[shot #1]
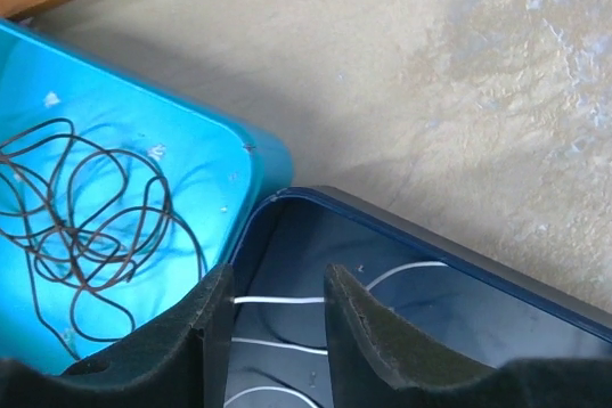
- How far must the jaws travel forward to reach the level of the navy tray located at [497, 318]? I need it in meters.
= 0.025
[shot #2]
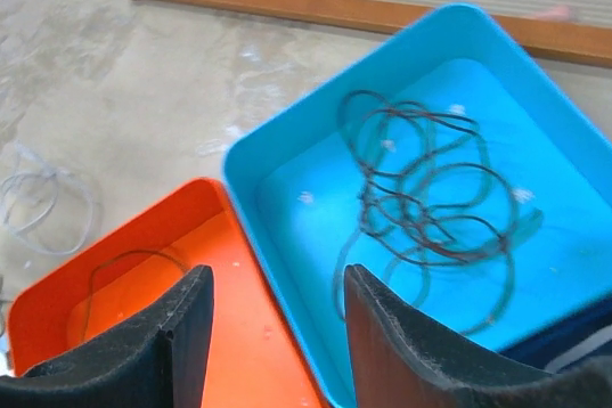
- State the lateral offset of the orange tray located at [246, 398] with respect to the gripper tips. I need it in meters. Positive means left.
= +0.022
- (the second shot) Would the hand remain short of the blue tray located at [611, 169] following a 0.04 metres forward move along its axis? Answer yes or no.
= Yes.
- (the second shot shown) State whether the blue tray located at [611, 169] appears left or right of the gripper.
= right
